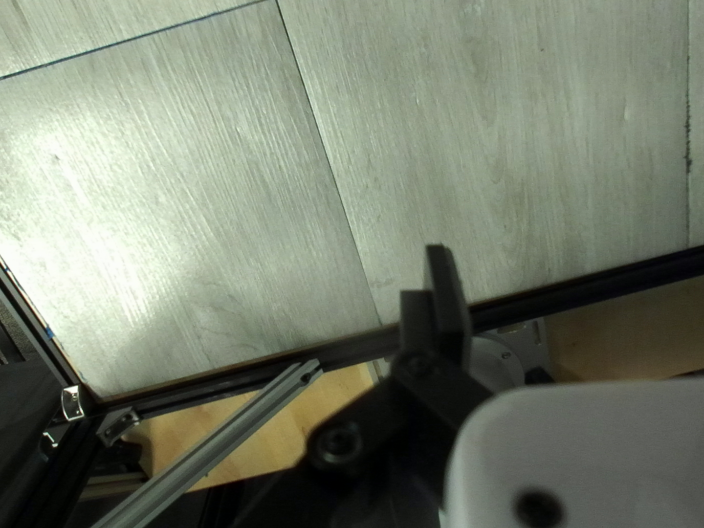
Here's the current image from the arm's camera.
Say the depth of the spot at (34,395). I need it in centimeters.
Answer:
136.4 centimeters
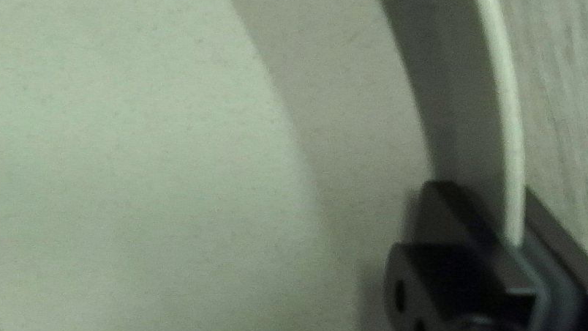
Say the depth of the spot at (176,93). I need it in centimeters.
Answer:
17.8 centimeters
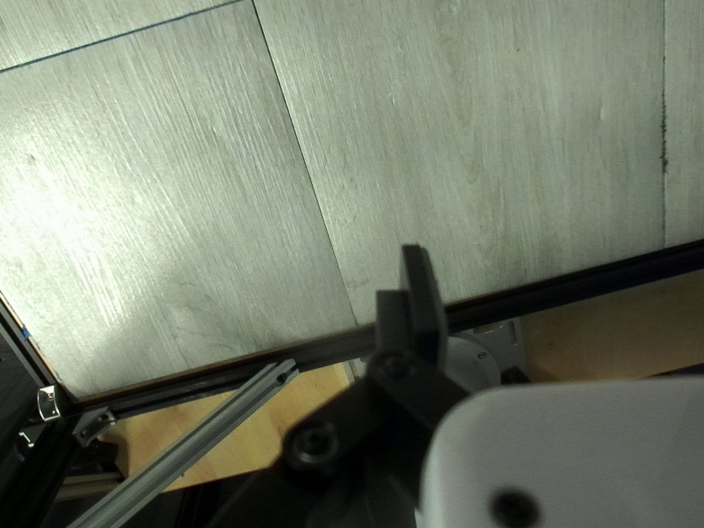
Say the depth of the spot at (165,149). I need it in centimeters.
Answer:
43.7 centimeters
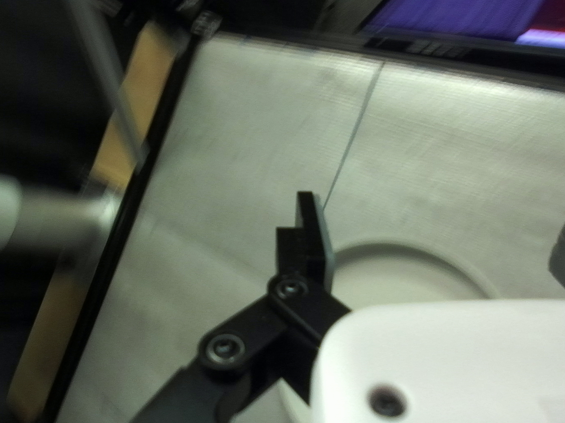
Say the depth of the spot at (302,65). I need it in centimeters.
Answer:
55.4 centimeters
